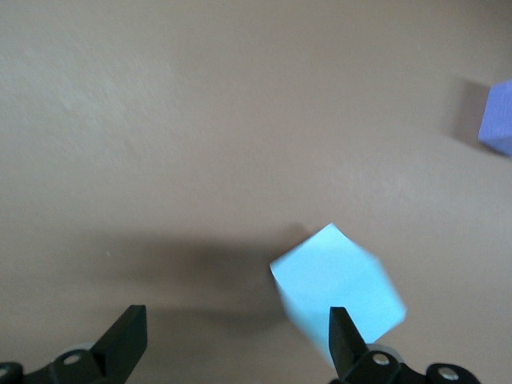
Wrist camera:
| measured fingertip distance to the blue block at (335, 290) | 4 in |
